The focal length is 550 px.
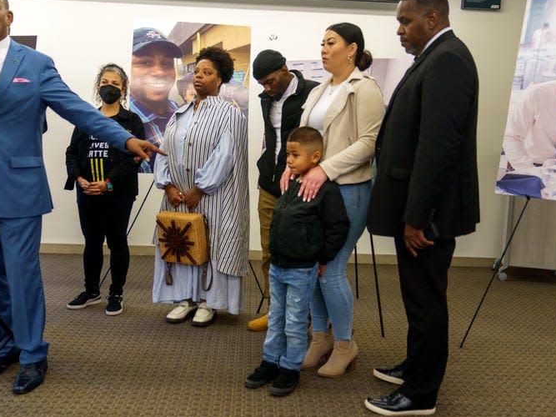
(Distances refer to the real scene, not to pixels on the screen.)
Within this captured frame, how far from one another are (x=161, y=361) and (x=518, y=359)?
1826 mm

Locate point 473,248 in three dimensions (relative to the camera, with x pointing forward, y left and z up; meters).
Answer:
(5.35, -1.91, -0.39)

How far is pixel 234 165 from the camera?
3143 millimetres

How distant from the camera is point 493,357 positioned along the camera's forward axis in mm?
2872

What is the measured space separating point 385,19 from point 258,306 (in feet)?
9.89

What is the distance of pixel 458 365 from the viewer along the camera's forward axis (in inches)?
108

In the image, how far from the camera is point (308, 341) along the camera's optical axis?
2943mm

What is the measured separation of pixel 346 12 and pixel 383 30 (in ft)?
1.26

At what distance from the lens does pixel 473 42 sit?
5134 millimetres

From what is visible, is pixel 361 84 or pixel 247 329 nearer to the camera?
pixel 361 84

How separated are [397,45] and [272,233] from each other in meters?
3.41

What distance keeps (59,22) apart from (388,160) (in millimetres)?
4087

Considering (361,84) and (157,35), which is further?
(157,35)

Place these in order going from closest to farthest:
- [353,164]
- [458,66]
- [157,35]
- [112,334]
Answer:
[458,66], [353,164], [112,334], [157,35]

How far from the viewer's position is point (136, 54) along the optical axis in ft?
16.5

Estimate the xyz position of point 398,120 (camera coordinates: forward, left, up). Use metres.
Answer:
(2.06, -0.45, 0.33)

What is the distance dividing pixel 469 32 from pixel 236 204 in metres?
3.27

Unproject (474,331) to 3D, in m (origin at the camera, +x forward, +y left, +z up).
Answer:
(3.31, -1.19, -0.74)

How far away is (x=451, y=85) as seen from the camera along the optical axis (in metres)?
1.90

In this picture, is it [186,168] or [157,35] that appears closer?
[186,168]

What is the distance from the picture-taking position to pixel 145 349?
111 inches

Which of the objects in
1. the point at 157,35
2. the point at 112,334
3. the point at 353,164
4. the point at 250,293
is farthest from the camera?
the point at 157,35

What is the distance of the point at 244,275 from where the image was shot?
3183 mm
